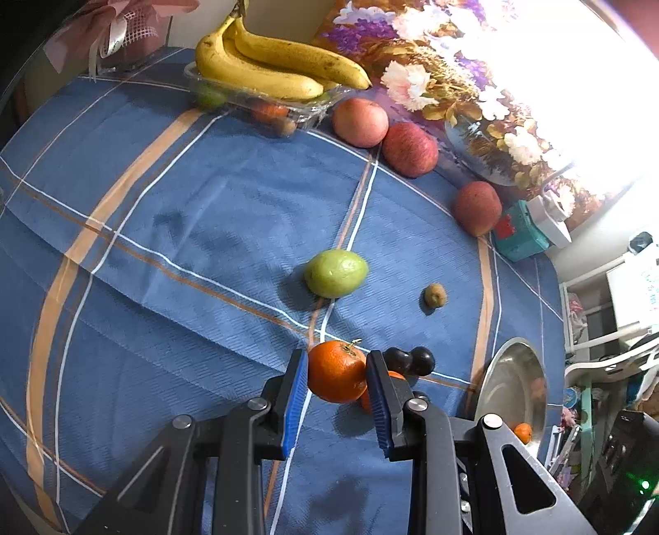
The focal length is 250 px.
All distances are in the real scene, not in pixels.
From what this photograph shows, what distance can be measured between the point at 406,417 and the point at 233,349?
135 millimetres

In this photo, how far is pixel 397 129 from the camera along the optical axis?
0.892ft

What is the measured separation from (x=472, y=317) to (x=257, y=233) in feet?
0.853

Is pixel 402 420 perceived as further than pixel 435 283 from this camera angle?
No

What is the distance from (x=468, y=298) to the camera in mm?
282

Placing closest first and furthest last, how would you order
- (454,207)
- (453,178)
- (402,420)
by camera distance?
(402,420) < (454,207) < (453,178)

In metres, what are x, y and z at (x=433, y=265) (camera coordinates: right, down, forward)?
(0.115, -0.027, 0.274)

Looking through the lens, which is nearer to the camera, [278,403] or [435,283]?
[278,403]

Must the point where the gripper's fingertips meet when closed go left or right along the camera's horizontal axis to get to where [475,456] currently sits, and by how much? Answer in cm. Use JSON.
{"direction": "right", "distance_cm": 4.5}

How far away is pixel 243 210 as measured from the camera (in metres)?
0.203

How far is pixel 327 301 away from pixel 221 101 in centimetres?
26.0

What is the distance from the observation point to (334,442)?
176mm

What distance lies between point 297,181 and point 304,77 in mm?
127

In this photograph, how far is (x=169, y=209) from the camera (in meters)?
0.176

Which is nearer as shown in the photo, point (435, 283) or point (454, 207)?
point (435, 283)

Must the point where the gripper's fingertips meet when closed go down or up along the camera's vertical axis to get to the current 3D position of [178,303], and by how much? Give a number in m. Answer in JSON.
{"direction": "up", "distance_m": 0.024}

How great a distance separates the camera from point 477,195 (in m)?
0.289

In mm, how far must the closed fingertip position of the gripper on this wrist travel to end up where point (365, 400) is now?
73

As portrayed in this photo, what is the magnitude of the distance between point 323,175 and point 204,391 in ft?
0.764

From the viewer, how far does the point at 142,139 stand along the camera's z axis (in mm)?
179

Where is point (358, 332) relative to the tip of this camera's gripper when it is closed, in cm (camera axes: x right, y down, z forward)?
(2.2, 0.2, 8.4)

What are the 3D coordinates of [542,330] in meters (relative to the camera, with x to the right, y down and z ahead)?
(0.418, 0.083, 0.372)

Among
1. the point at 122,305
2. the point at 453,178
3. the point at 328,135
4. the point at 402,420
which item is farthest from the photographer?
the point at 453,178

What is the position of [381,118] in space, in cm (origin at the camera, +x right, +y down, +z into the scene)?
(6.0, -21.3, 26.0)

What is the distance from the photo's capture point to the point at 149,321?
0.148 metres

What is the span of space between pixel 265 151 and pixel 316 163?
0.193ft

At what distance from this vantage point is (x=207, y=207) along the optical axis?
0.191m
